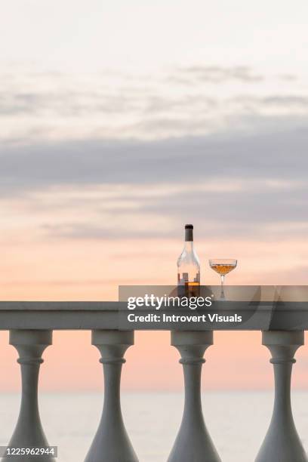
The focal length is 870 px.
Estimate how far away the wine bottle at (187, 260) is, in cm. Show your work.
Endpoints: (187, 224), (189, 297)
Real span ≈ 38.2 cm
Span in pixels = √((189 − 187)² + (297 − 224)²) = 73 px
Distance from the camera = focal length × real span ÷ span in pixels = 870 × 38.2 ÷ 73 = 455.3 cm
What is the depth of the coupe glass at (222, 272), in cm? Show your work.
Endpoints: (222, 259), (222, 299)
Real span ≈ 21.1 cm
Span in pixels = 299 − 259 = 40 px
Distance from the camera = focal length × real span ÷ span in pixels = 870 × 21.1 ÷ 40 = 458.9 cm
